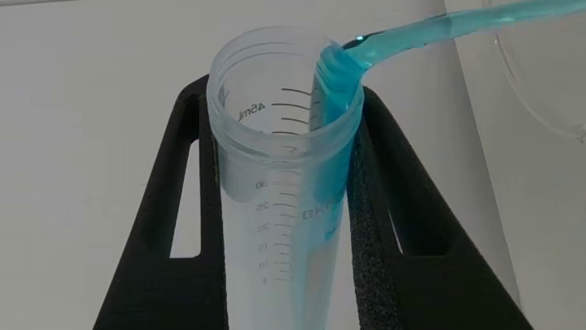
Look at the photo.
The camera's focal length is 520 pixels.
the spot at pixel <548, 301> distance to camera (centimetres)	35.9
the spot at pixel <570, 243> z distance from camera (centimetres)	32.7
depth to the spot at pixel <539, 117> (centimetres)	33.9
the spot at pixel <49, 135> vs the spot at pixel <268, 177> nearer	spot at pixel <268, 177>
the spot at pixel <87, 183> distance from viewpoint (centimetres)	35.6
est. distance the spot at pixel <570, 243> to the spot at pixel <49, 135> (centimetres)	34.5
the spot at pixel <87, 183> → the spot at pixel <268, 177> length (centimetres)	28.4
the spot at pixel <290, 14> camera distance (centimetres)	40.3
